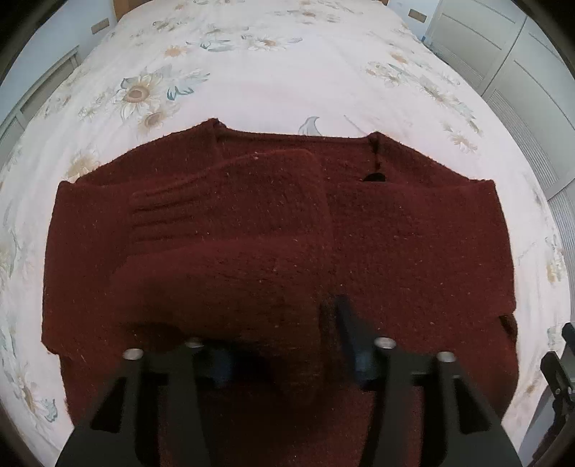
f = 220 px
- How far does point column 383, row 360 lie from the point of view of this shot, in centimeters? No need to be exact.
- Estimated at 6 centimeters.
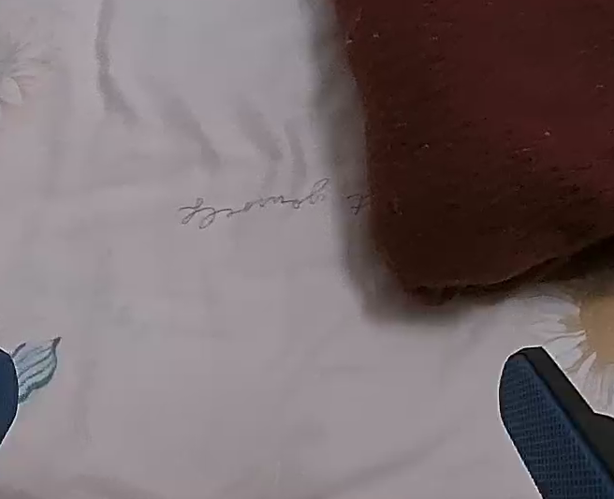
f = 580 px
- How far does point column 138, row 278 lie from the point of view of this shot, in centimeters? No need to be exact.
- Estimated at 27 centimeters.
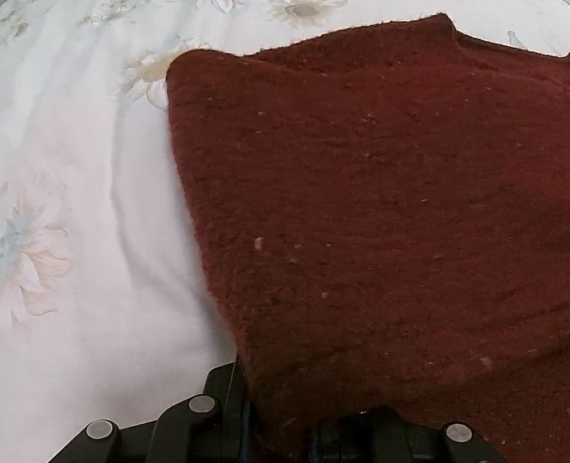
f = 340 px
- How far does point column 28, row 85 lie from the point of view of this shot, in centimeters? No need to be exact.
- Estimated at 24 centimeters.
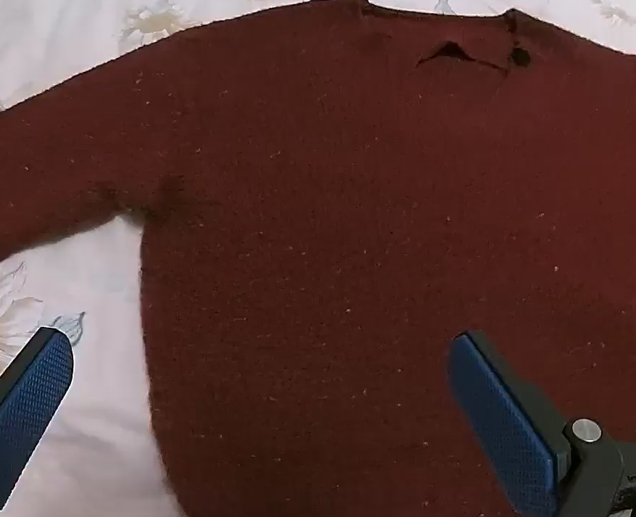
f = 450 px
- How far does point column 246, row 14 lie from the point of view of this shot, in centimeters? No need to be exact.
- Estimated at 38 centimeters.
